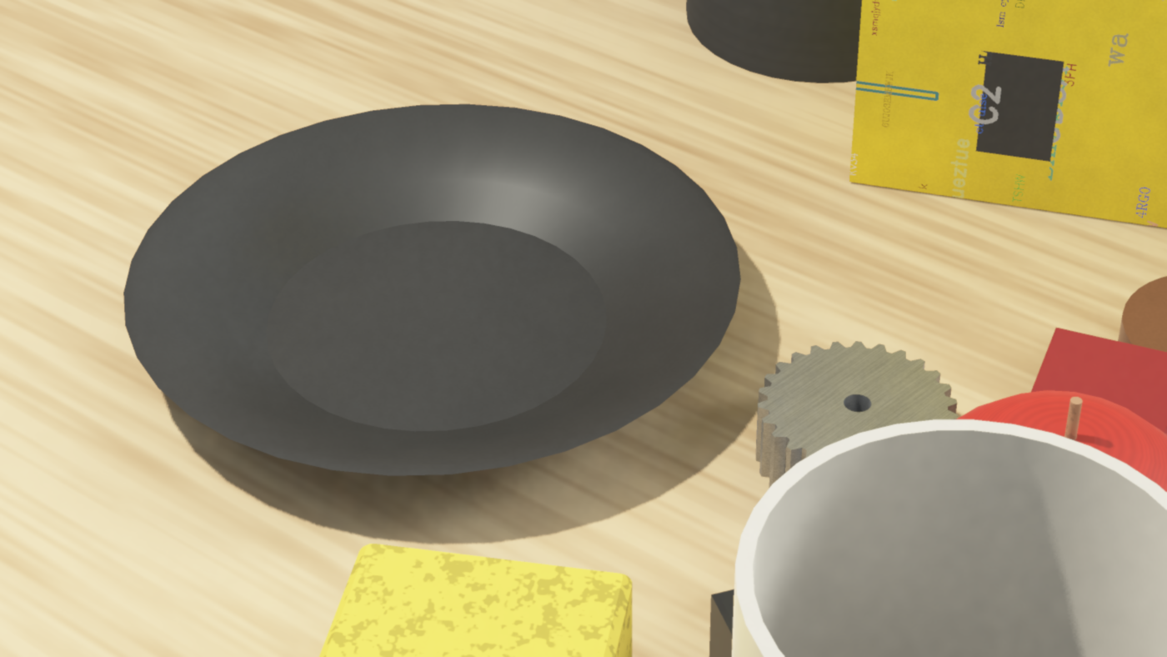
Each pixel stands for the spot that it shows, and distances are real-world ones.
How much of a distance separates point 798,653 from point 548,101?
0.304 m

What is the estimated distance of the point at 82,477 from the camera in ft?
1.860

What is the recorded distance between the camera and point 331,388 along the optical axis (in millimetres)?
587

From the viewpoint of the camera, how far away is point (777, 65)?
70.8cm

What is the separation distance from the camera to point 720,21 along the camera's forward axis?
0.714 metres

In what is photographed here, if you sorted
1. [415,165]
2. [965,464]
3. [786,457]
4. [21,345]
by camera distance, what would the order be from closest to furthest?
1. [965,464]
2. [786,457]
3. [21,345]
4. [415,165]

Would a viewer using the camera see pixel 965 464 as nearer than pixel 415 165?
Yes

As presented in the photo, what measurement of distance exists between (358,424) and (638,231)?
0.104 metres

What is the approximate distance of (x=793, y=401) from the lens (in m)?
0.558

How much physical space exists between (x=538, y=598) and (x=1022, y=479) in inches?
4.52

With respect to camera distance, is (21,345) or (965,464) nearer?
(965,464)

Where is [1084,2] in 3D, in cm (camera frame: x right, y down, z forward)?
(13.7, -8.9, 60.7)

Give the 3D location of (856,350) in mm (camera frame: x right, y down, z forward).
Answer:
(70, 6, 574)

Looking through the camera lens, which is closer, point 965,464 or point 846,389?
point 965,464

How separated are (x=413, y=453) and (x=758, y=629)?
19.1 centimetres

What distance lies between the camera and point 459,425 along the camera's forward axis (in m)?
0.574

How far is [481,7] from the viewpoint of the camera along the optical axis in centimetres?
75.0

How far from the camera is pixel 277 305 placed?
2.019ft

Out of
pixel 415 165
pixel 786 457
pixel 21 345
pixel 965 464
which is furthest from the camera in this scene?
pixel 415 165

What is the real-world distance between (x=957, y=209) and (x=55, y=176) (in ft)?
0.889

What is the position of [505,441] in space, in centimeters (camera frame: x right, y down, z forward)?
(-1.9, 2.8, 55.5)

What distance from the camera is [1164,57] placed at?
61.1cm

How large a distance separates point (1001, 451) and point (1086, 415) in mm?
72
